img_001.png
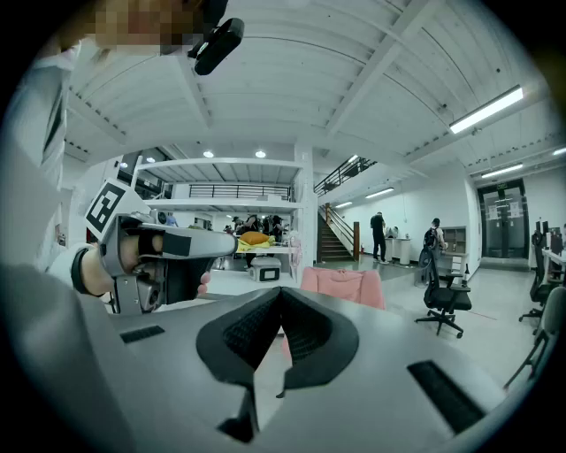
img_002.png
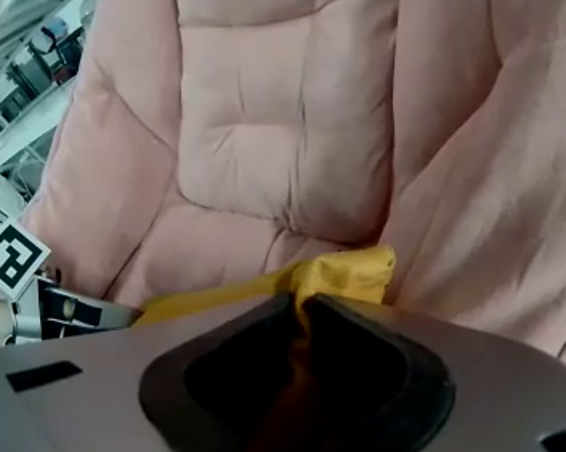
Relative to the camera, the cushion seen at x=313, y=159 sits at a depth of 0.9 ft.
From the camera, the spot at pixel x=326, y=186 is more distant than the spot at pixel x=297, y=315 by 0.6 ft.
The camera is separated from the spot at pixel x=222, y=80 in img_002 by 1.0 ft.
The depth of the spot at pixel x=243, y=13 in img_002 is 0.8 ft.
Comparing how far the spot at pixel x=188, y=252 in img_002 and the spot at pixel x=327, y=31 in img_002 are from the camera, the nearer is the spot at pixel x=327, y=31 in img_002.
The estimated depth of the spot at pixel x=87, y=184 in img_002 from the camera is 1.0 ft.
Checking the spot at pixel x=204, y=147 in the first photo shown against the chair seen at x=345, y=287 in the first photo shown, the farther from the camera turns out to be the spot at pixel x=204, y=147 in the first photo shown.
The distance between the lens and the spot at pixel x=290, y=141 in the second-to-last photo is 6.4 ft.
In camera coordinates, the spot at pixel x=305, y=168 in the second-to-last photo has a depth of 4.2 ft.
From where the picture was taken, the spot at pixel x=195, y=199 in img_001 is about 3.7 ft away.
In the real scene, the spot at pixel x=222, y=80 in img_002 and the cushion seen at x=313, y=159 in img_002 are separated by 0.6 ft, point to point.
